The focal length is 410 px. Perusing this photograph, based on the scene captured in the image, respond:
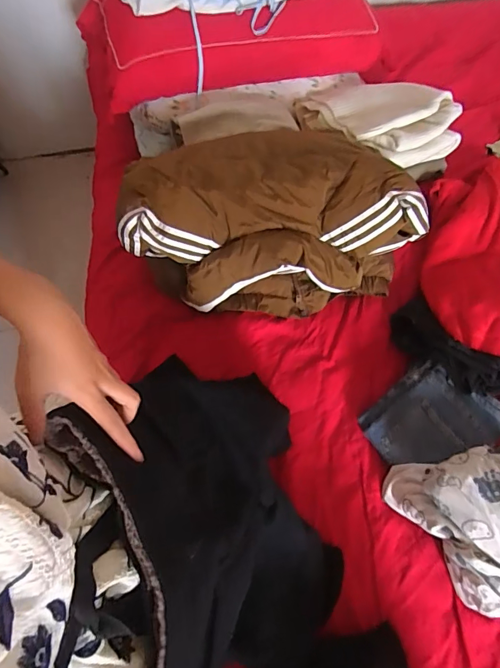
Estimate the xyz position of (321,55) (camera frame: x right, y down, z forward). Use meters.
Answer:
(0.167, -0.655, 0.902)

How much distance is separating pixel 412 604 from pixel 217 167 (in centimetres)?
72.1

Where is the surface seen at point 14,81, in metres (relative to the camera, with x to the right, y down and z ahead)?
(-0.897, -0.963, 1.459)

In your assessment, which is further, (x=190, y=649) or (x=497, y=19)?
(x=497, y=19)

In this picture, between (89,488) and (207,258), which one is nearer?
(89,488)

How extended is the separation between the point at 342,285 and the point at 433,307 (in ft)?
0.633

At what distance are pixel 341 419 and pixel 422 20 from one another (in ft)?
3.832

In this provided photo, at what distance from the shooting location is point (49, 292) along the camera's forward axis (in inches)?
12.71

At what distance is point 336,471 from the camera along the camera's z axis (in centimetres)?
70.9

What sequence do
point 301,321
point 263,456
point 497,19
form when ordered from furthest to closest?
point 497,19 → point 301,321 → point 263,456

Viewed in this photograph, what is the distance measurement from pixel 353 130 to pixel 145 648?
2.866 feet

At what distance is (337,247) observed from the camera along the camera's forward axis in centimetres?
68.9

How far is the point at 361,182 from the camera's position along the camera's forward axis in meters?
0.637

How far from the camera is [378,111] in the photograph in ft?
2.792

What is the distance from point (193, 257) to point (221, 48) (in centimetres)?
52.8

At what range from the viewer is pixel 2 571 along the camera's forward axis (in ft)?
0.634

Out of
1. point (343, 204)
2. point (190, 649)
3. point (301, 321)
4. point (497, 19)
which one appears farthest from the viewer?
point (497, 19)

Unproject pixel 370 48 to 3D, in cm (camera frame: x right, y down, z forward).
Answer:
(28.6, -67.5, 90.9)

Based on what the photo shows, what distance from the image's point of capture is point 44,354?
321 mm

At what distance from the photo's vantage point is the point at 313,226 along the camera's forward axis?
0.667m

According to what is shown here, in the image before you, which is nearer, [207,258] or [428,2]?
[207,258]

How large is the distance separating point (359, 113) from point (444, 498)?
0.763 meters

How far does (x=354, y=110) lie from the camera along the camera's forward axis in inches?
34.53
